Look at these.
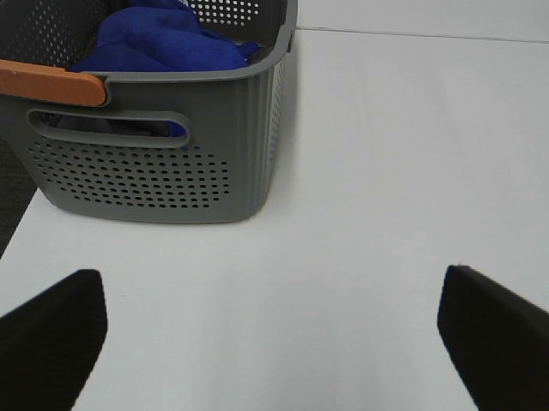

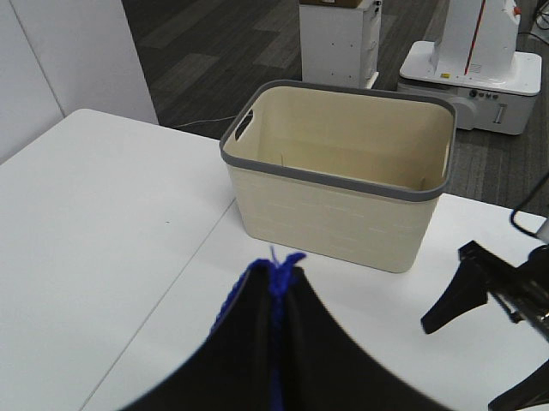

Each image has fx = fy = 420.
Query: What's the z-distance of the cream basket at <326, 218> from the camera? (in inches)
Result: 27.1
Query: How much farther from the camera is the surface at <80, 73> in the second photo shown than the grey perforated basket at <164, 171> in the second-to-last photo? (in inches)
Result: 34.2
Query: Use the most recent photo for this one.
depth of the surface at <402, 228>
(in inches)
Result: 25.2
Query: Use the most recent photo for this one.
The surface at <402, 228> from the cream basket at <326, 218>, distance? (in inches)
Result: 4.6
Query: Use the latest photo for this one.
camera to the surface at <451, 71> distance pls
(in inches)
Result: 79.8
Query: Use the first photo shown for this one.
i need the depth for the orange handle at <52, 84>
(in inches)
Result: 11.1
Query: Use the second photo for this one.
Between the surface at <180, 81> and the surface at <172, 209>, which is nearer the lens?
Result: surface at <172, 209>
